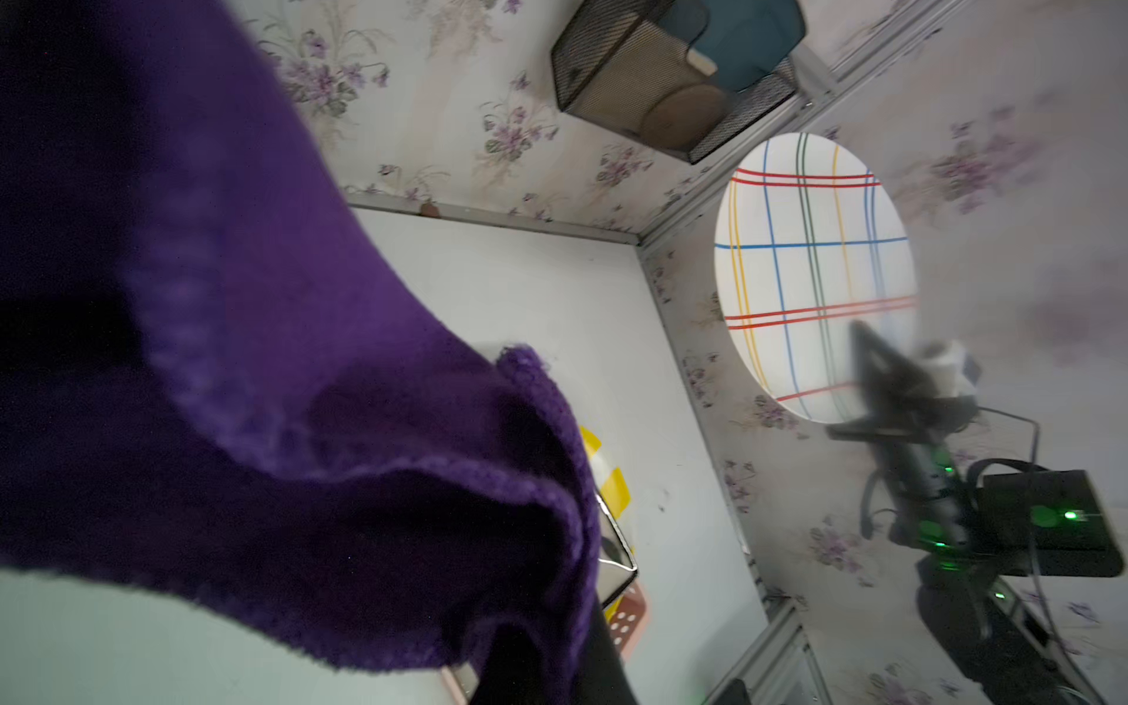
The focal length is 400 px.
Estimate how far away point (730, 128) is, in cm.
51.7
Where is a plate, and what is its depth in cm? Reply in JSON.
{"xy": [812, 253], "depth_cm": 35.9}
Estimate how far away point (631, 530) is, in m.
0.581
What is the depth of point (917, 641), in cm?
61.2
